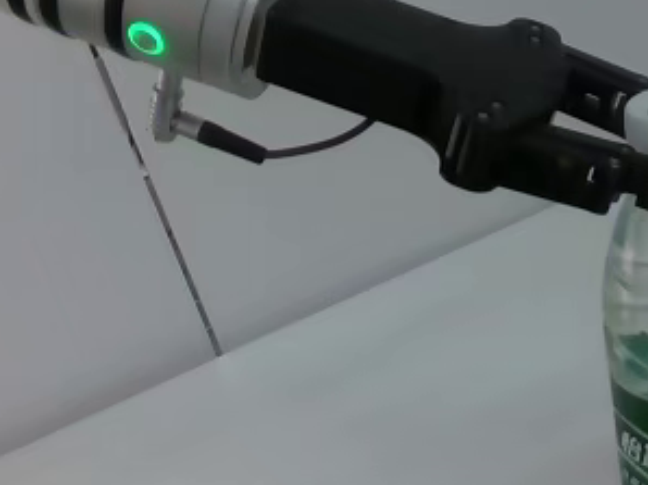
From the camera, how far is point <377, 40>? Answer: It's roughly 415 millimeters from the lens.
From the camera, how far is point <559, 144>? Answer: It's roughly 403 millimeters from the lens.
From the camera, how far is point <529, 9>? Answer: It's roughly 927 millimeters from the lens.
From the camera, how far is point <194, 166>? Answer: It's roughly 895 millimeters from the lens.
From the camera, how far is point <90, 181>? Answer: It's roughly 880 millimeters from the lens.
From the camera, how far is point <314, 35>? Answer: It's roughly 418 millimeters from the lens.
